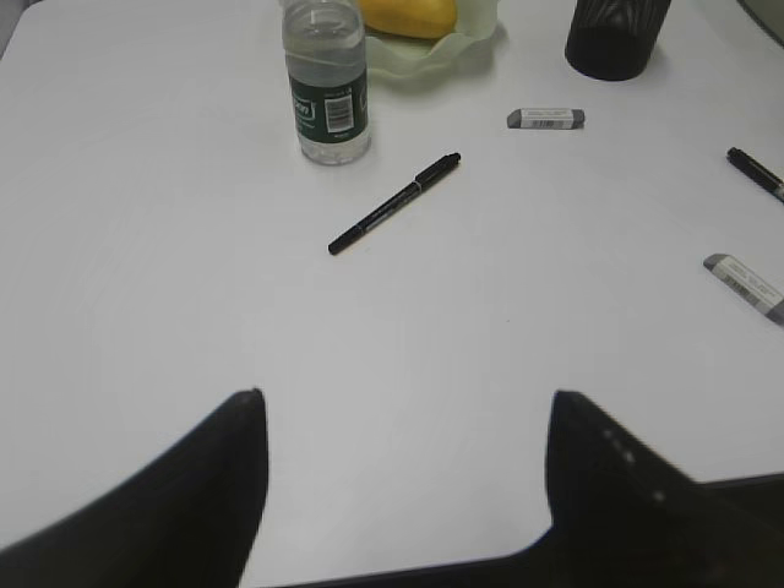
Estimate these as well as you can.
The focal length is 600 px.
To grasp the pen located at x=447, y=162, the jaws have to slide right.
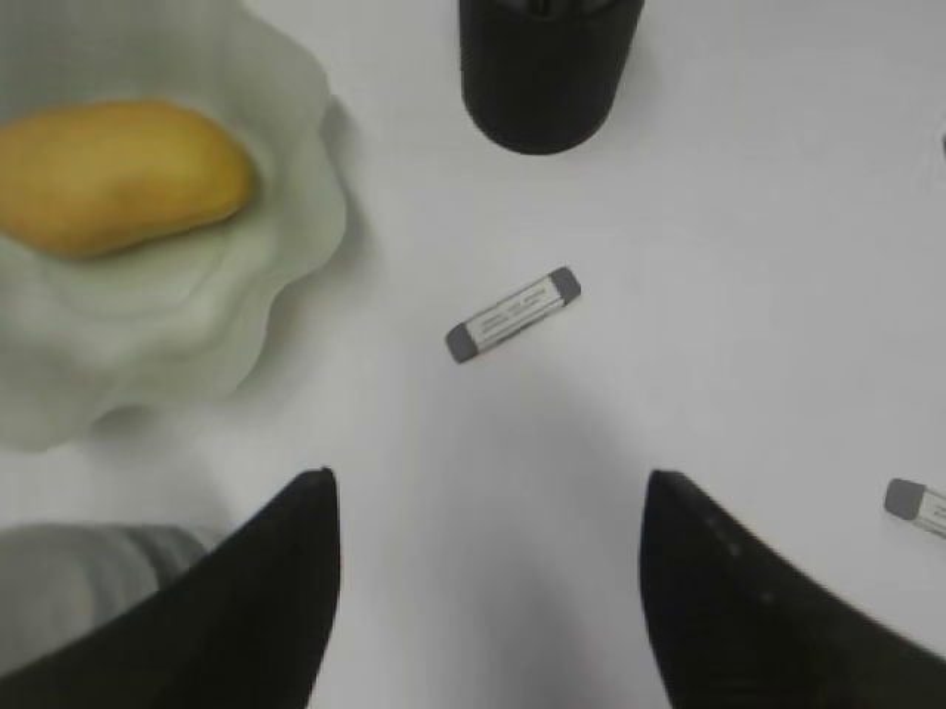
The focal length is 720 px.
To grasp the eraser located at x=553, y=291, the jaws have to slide right.
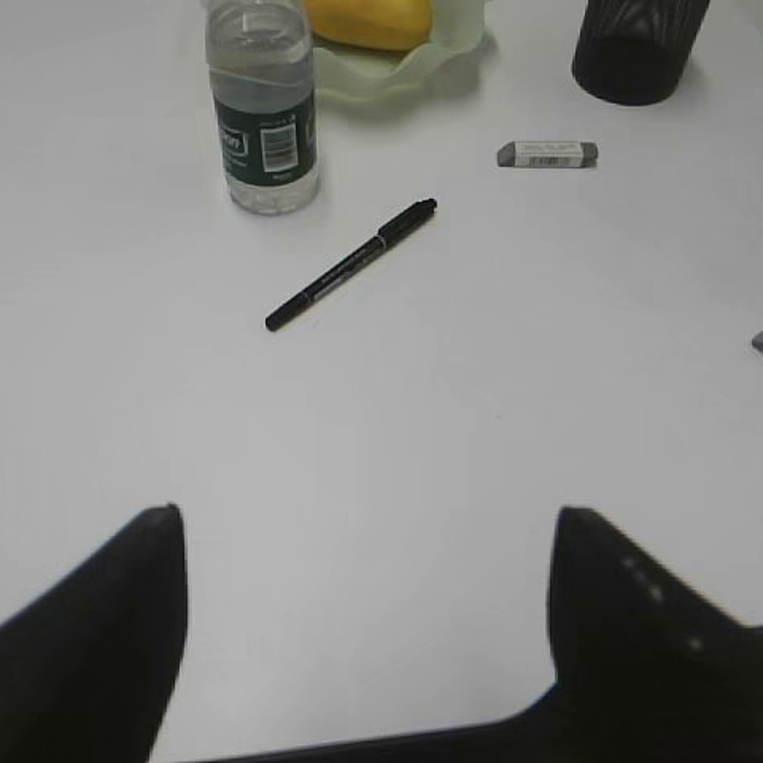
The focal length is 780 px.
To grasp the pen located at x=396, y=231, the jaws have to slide right.
